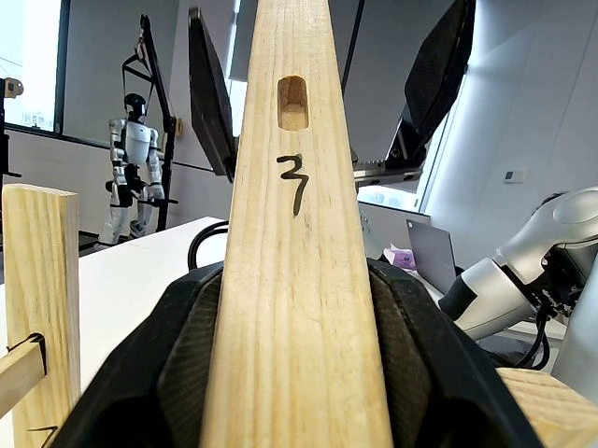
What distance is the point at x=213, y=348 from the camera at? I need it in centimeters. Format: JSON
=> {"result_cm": 6.9}
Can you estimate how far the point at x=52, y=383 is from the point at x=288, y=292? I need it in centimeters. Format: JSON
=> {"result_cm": 20.1}
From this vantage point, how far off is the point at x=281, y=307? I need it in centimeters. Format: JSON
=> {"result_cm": 7.2}
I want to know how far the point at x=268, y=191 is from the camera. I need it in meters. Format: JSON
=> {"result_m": 0.089}
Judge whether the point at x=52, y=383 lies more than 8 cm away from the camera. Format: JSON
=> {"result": true}
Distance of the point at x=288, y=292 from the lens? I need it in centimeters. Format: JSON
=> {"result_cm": 7.4}
